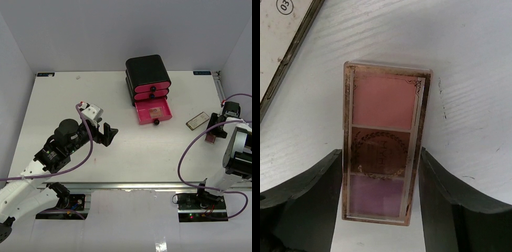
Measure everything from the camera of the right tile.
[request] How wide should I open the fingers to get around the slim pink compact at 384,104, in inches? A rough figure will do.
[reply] Approximately 2 inches.
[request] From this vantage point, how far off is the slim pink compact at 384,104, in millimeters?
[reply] Approximately 134 millimeters.
